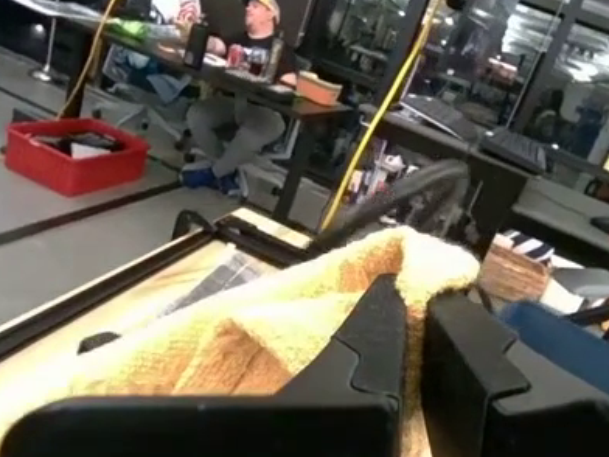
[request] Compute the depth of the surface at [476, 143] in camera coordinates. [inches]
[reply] Around 48.8 inches
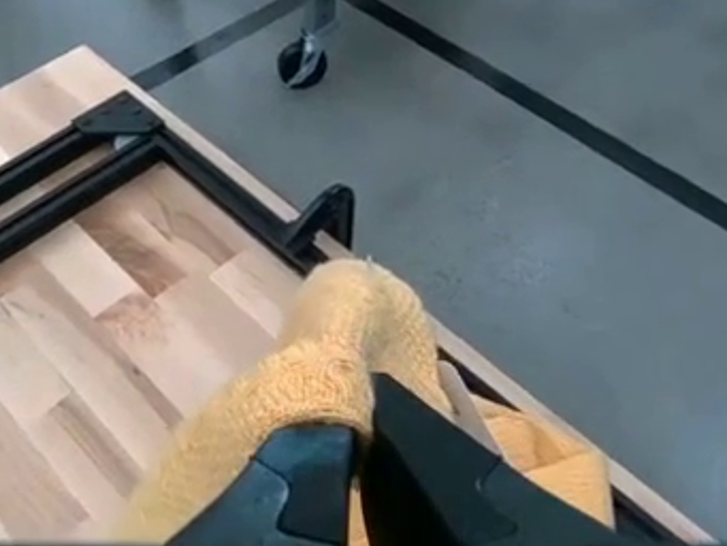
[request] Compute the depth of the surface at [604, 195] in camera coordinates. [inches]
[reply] Around 66.3 inches
